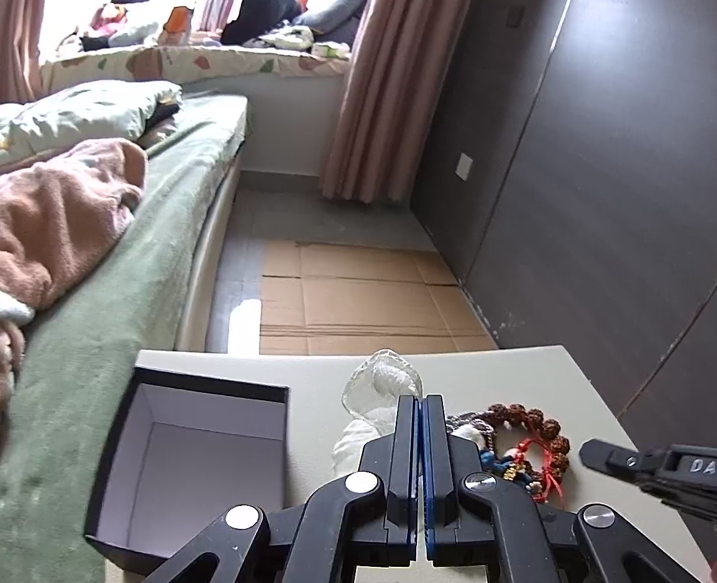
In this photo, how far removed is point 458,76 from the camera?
1400 mm

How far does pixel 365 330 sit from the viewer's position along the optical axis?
3.509 feet

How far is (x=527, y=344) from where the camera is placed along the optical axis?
38.07 inches

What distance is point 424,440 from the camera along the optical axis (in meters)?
0.095

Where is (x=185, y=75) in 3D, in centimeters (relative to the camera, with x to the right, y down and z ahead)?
(-77.1, -91.0, 132.5)

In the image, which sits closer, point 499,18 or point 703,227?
point 703,227

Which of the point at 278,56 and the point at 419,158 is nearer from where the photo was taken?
the point at 278,56

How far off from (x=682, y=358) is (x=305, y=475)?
26.35 inches

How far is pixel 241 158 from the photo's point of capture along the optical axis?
1.518m

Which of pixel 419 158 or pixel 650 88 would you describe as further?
pixel 419 158

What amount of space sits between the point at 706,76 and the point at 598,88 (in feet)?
1.024

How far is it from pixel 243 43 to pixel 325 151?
686 mm

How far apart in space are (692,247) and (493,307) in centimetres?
68.5

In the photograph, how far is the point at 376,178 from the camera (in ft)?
5.364

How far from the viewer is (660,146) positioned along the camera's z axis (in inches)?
21.61

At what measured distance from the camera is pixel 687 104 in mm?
466

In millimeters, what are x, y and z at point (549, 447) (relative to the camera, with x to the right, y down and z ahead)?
(156, 130, 271)

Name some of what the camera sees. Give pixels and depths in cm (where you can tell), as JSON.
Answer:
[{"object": "open black box", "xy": [197, 454], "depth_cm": 22.7}, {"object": "dark wardrobe wall", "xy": [663, 186], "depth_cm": 55.2}, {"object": "white gauzy pouch", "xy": [380, 382]}]
